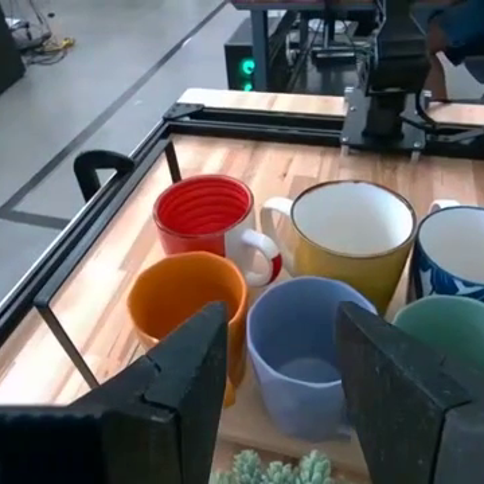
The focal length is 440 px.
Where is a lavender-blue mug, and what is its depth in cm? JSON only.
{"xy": [293, 311], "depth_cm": 32.0}
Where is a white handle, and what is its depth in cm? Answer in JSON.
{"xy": [278, 203], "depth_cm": 37.5}
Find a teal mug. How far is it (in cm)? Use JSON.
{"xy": [467, 330], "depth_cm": 29.4}
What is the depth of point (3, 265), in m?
1.827
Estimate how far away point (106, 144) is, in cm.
256.5
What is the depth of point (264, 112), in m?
0.798
